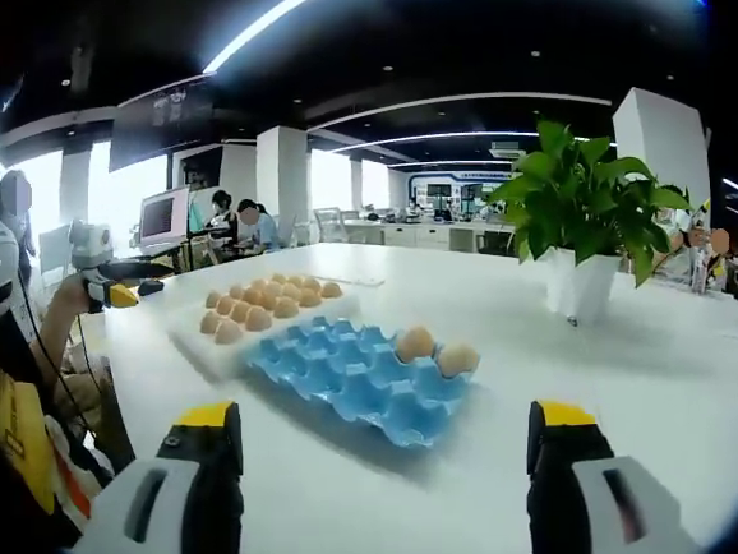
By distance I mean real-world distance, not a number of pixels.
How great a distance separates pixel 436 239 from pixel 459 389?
8.961 ft

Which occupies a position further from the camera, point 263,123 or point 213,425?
point 263,123

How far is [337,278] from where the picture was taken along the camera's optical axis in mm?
710

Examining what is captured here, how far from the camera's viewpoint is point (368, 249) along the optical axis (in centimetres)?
117.8

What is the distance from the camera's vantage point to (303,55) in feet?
6.87

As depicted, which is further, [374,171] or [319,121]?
[374,171]

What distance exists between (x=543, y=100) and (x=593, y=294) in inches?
153.19

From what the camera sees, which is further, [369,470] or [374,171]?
[374,171]

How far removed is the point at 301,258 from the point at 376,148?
5113 mm

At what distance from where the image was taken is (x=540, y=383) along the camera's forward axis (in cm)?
24.2

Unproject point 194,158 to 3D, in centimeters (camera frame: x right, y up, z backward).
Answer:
(-152.5, 101.6, -180.8)

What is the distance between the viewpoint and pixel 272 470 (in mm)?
162

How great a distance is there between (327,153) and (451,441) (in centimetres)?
587.6

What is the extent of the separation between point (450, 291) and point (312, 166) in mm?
5383

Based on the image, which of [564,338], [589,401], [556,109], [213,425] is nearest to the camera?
[213,425]

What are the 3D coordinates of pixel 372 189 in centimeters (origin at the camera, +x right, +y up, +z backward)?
(5.5, 188.3, -558.5)

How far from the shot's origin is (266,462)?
16.9cm

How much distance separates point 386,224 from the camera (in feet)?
10.32

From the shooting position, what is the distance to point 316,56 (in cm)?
215.1

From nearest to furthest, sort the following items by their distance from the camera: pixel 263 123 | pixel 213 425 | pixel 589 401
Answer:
pixel 213 425 < pixel 589 401 < pixel 263 123

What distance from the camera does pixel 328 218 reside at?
327.0 centimetres

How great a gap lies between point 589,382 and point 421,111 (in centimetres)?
457.2

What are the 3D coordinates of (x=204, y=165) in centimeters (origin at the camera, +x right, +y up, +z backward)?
(-140.8, 94.4, -183.7)
